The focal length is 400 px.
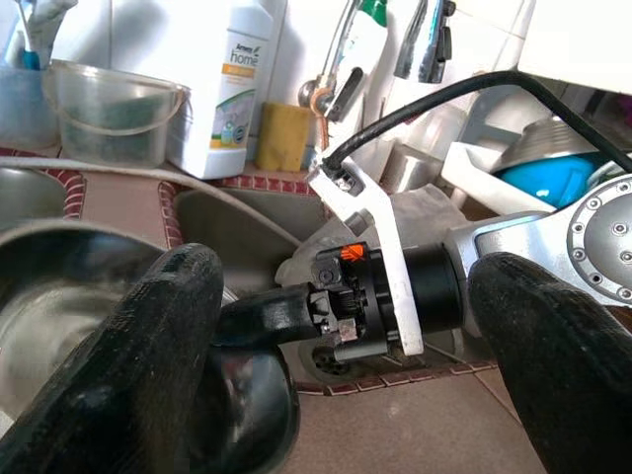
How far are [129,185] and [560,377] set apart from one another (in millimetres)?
412

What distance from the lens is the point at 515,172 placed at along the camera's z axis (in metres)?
0.61

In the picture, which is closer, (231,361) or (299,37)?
(231,361)

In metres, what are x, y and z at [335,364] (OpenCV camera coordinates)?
(0.020, 0.157, 0.483)

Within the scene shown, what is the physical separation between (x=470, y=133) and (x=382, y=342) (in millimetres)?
558

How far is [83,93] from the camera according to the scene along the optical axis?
36.5 cm

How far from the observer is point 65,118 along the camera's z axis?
373mm

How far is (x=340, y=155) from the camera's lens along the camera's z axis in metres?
0.19

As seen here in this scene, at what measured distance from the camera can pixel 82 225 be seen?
0.561 feet

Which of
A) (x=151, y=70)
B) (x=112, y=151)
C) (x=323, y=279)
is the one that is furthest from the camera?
(x=151, y=70)

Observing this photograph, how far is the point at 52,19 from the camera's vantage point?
0.36 meters

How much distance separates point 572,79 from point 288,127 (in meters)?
0.36

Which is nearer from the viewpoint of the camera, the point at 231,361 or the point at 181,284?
the point at 181,284

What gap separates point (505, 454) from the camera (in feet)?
0.73

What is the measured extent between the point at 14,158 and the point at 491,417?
461 millimetres

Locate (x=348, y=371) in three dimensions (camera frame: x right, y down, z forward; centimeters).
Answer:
(3.6, 16.3, 47.7)

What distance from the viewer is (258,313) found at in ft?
0.66

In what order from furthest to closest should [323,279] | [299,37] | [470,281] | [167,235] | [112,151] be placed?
[299,37], [112,151], [167,235], [323,279], [470,281]

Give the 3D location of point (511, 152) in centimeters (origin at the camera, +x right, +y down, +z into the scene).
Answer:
(30.0, -13.0, 61.5)

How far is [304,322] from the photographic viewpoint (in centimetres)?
19.4

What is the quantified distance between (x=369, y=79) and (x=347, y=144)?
0.38 m

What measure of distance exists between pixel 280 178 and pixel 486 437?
399mm
